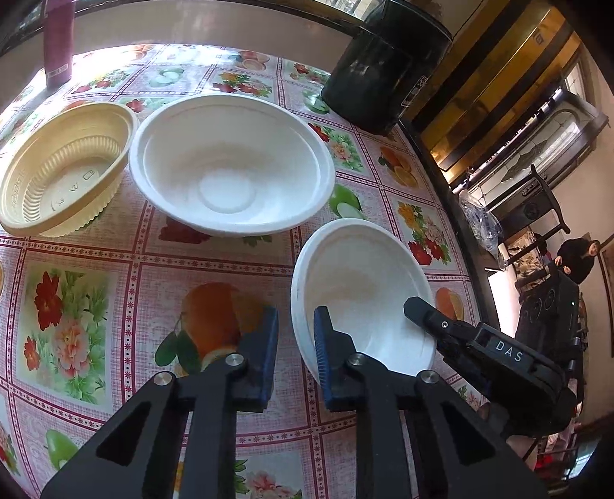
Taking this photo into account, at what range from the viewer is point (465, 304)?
266mm

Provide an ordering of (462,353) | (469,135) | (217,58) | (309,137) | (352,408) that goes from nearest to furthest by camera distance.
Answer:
(352,408), (462,353), (309,137), (217,58), (469,135)

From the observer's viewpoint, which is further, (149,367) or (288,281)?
(288,281)

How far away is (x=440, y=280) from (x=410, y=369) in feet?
0.507

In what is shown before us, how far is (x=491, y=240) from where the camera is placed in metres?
1.048

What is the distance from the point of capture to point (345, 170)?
0.920 ft

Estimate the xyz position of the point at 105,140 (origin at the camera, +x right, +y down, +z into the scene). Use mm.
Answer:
(-190, -105, 148)

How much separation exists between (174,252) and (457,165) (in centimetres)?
152.7

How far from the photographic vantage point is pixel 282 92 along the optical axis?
0.324 meters

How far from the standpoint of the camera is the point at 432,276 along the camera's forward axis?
256 mm

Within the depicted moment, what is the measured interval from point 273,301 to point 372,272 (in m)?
0.080

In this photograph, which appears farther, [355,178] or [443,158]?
[443,158]

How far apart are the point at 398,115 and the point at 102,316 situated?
1.554 ft

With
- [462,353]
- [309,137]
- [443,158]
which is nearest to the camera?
[462,353]

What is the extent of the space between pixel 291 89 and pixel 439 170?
1.054 ft

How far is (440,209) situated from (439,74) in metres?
1.110

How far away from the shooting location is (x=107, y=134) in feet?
0.479

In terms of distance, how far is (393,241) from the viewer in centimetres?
18.1

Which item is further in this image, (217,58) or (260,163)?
(217,58)

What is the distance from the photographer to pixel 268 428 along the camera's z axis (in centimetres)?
12.2

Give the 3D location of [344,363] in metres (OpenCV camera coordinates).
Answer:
(0.014, 0.040, 0.076)

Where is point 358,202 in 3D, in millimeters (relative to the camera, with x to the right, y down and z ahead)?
(57, -52, 259)

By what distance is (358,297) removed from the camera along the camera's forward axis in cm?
18.2
